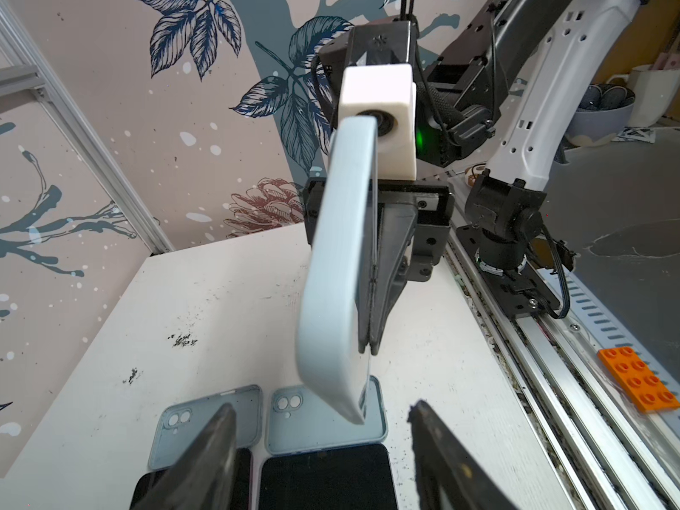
**In terms of distance from the camera, does point 358,35 exceed point 529,92? (Y/N)**
N

**In terms of distance from the camera, does point 450,110 exceed point 55,460? (Y/N)**
N

**In terms of distance from the camera, does point 409,70 exceed point 508,217? (Y/N)**
N

**Give the depth of point 381,388 relative to the camera. (in centimeters)**
Roughly 37.7 centimetres

**So how far is point 381,388 from point 450,110 (centimeters)?**
Roughly 30.8 centimetres

**Work out how far point 358,35 is from point 409,70. (in centimeters)**
Roughly 2.9 centimetres

**Using depth, how far is point 529,92 from point 55,460 (centimeters)?**
Roughly 78.7 centimetres

